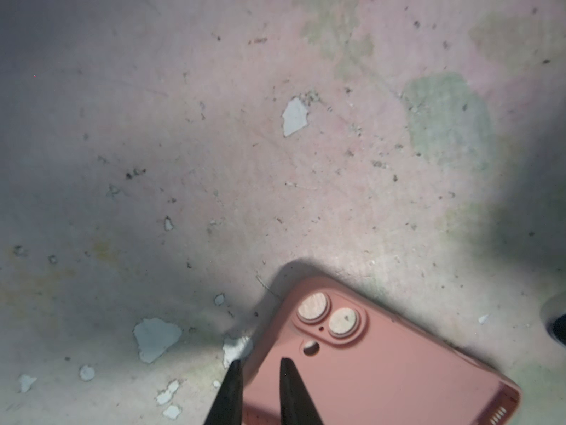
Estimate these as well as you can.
How much deeper does point (335, 221) sit in the image than point (165, 84), in meters? A rough figure will do.
0.02 m

Say whether point (387, 357) sits closer to the lens than point (81, 391) does.
1. No 2. Yes
1.

Estimate how far from the lens point (20, 312) is.
1. 0.56 m 2. 0.15 m 3. 0.29 m 4. 0.08 m
4.

So how far is point (20, 312) from point (81, 391), in meters? A rough figure will do.
0.04 m

How far is point (335, 221) located from point (16, 43)?
1. 0.12 m 2. 0.05 m 3. 0.07 m
1.

Please compute the straight-line distance between point (165, 84) and point (387, 357).
1. 0.15 m 2. 0.07 m 3. 0.31 m 4. 0.66 m
1.

what is distance of point (16, 43) to the camera
1. 0.02 m 2. 0.07 m 3. 0.04 m
2.

